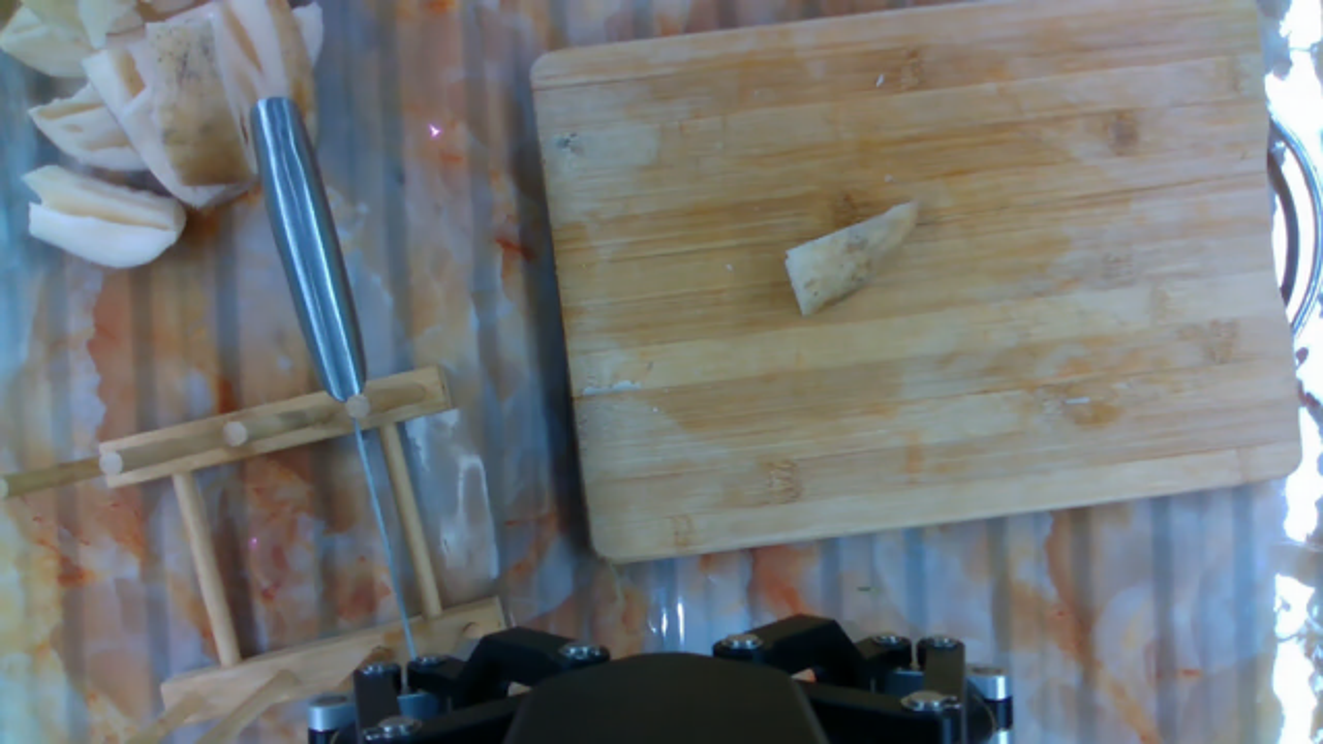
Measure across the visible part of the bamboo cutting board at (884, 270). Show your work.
True size ≈ 32.9 cm
Edge pixels: (566, 309), (1267, 224)
Size in pixels = √((1267 − 566)² + (309 − 224)²) = 706 px
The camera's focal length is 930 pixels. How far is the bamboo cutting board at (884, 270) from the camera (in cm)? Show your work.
Depth = focal length × true size / size in pixels = 930 × 32.9 / 706 = 43.3 cm
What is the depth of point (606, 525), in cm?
43.1
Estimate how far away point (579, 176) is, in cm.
42.7
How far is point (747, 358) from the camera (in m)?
0.430
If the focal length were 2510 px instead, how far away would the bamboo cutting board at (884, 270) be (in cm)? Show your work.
Depth = focal length × true size / size in pixels = 2510 × 32.9 / 706 = 117.0 cm
